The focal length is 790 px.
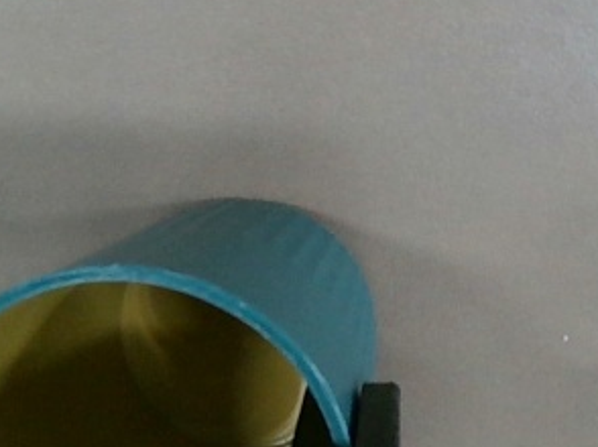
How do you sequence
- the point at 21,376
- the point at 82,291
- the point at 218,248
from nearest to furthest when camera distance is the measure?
the point at 218,248 < the point at 21,376 < the point at 82,291

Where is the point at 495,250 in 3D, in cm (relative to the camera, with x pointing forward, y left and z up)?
(22.2, -5.6, -0.8)

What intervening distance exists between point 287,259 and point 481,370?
8.3 centimetres

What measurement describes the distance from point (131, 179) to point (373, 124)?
2.76 inches

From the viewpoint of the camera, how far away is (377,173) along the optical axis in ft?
0.728

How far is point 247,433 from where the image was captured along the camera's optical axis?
229mm

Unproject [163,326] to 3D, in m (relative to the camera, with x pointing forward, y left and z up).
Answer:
(0.226, 0.036, -0.027)

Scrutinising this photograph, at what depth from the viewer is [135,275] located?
13.9 cm

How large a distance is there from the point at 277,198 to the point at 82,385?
0.069m

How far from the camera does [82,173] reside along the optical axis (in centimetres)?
23.1

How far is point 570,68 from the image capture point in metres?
0.210

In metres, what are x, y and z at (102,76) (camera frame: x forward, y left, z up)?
(0.226, 0.054, 0.042)

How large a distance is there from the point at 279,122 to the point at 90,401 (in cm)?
8.6

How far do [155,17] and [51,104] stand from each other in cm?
3.8

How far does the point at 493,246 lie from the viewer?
222mm

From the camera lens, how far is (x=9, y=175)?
234 millimetres

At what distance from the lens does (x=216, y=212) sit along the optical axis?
0.211 m

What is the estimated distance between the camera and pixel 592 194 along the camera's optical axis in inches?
8.50

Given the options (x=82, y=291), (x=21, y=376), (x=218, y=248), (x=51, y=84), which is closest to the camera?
(x=218, y=248)

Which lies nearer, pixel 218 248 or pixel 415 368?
pixel 218 248

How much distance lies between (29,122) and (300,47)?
7.9 centimetres

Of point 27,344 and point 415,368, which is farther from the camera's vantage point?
point 415,368

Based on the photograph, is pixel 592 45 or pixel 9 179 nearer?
pixel 592 45
